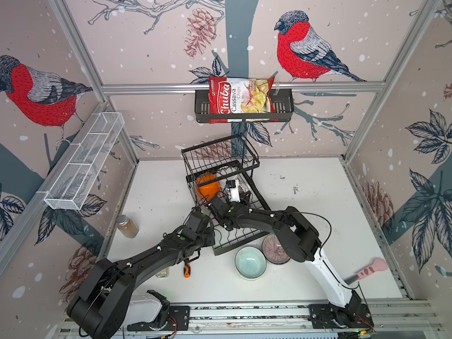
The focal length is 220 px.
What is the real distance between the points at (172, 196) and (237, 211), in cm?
44.8
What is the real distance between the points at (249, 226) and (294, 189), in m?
0.480
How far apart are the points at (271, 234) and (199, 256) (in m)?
0.269
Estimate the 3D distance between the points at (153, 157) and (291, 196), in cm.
78.7
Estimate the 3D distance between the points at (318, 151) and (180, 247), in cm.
95.9
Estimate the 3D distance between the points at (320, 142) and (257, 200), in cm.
50.6
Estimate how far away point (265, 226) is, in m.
0.635
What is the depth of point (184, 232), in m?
0.694
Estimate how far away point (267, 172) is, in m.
1.183
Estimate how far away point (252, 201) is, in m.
1.028
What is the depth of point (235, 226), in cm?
75.1
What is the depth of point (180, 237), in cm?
65.2
